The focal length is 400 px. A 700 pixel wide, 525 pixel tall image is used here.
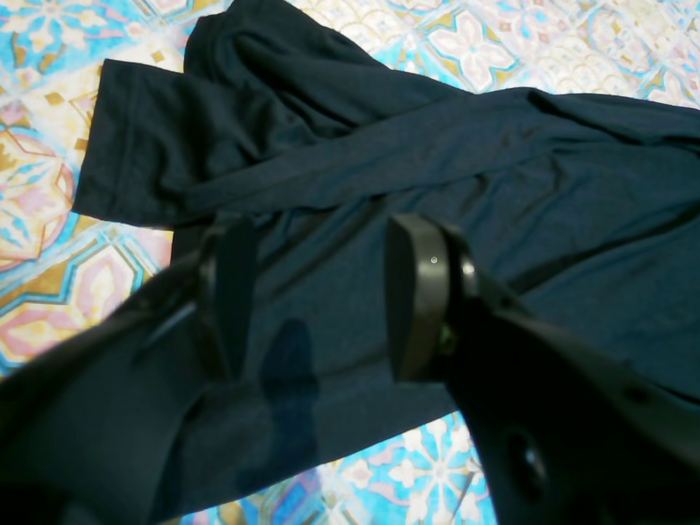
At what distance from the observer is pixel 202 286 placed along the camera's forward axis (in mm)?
85

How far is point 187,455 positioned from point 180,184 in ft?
0.465

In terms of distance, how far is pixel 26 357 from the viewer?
17.5cm

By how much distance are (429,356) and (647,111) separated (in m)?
0.402

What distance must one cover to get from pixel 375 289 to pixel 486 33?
0.927 ft

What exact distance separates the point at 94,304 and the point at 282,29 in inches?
8.54

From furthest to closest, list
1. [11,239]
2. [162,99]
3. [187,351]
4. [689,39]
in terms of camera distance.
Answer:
1. [689,39]
2. [162,99]
3. [11,239]
4. [187,351]

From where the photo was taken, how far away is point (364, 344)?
0.221 meters

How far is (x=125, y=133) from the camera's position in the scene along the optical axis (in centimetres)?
22.4

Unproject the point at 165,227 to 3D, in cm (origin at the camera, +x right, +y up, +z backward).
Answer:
(-10.3, 1.9, -21.6)

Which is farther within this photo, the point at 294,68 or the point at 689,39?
the point at 689,39

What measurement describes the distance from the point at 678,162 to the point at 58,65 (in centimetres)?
48.2

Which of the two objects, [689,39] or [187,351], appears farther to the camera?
[689,39]

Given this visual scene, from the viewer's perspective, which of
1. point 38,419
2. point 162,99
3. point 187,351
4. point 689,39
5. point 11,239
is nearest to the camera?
point 38,419

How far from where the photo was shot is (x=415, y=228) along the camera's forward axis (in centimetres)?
9.4

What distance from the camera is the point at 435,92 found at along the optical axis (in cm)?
29.6

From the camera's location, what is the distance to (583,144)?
328 mm

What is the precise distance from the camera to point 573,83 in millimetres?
382

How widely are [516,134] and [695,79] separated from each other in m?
0.329

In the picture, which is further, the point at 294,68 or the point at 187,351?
the point at 294,68

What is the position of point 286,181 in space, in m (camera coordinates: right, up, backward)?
(-0.037, 0.047, -0.228)

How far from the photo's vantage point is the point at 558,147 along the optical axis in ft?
1.047

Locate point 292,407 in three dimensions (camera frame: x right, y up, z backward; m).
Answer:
(-0.030, -0.073, -0.199)
